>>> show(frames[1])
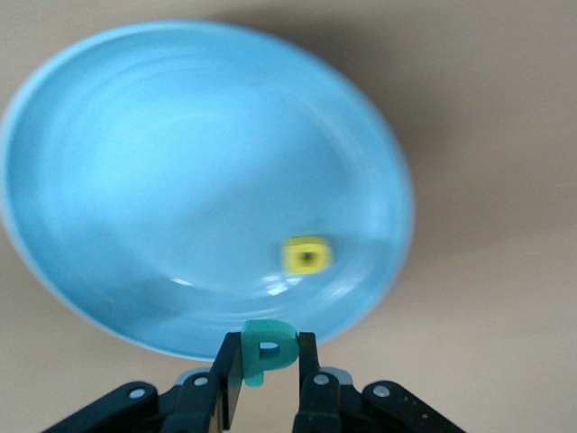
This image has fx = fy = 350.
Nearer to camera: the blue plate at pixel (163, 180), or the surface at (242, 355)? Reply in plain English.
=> The surface at (242, 355).
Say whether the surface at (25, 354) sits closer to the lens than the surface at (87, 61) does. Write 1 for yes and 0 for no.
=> 0
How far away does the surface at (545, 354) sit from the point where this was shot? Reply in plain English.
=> Roughly 27.5 cm from the viewpoint.
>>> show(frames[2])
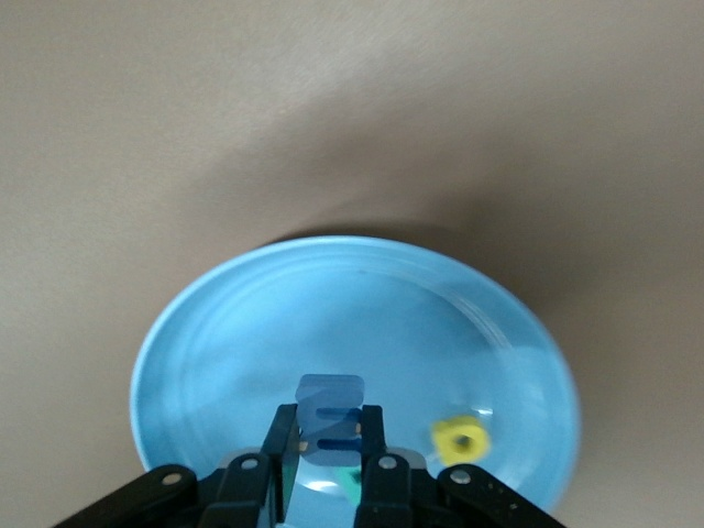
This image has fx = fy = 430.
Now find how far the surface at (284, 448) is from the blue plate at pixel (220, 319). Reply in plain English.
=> About 7.7 cm.
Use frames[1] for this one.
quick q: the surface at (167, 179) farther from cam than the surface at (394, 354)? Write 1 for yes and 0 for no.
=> 0
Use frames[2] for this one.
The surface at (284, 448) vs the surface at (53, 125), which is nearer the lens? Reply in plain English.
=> The surface at (284, 448), I think.
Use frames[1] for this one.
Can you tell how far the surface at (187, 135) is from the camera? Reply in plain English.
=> Approximately 16.9 cm.
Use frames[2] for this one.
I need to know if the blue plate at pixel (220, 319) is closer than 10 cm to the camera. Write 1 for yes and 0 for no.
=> 0
